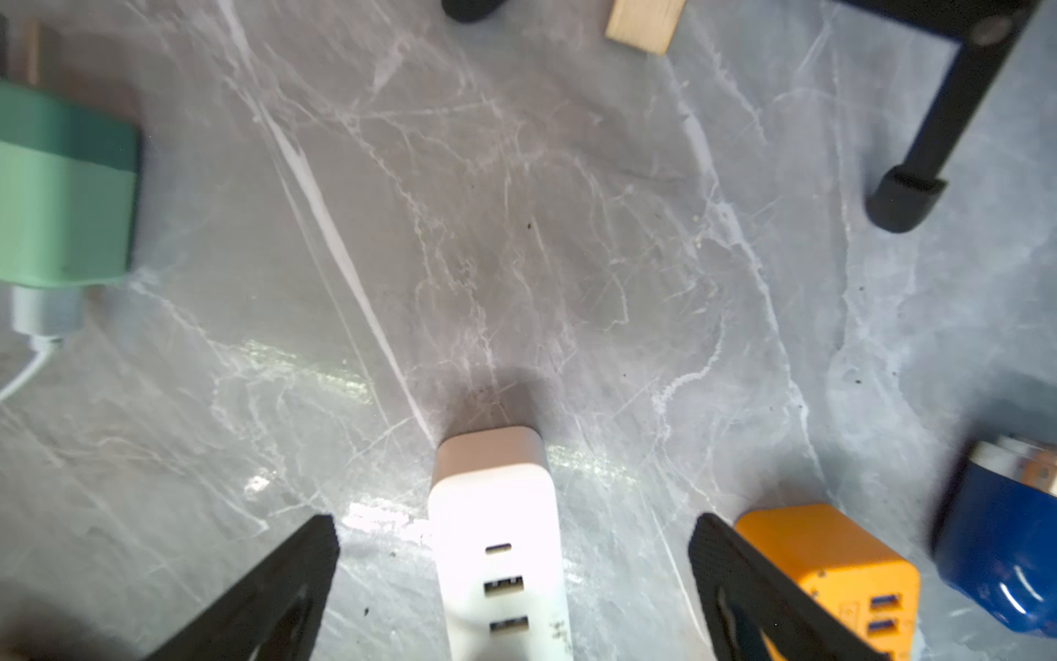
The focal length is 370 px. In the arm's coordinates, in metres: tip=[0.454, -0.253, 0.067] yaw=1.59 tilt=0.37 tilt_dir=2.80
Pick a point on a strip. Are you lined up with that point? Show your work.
Strip: pixel (491, 502)
Spot straight below the gripper: (508, 492)
Offset right in the image: about -0.005 m
Offset up in the image: about -0.003 m
Image right, in the arm's axes = (cos(yaw), sin(yaw)) = (cos(1.59), sin(1.59)) = (-0.019, 1.000)
Image up, in the arm's axes = (-sin(yaw), cos(yaw)) = (-1.000, -0.019)
Move = offset right * image right + offset up * image up = -0.005 * (-0.019, 1.000) + (-0.003) * (-1.000, -0.019) = (0.003, -0.005) m
New position = tip + move = (0.454, -0.253) + (0.003, -0.005) = (0.457, -0.258) m
Length of the move = sqrt(0.003^2 + (-0.005)^2) = 0.006 m
Lined up (within 0.02 m)? 0.006 < 0.02, so yes
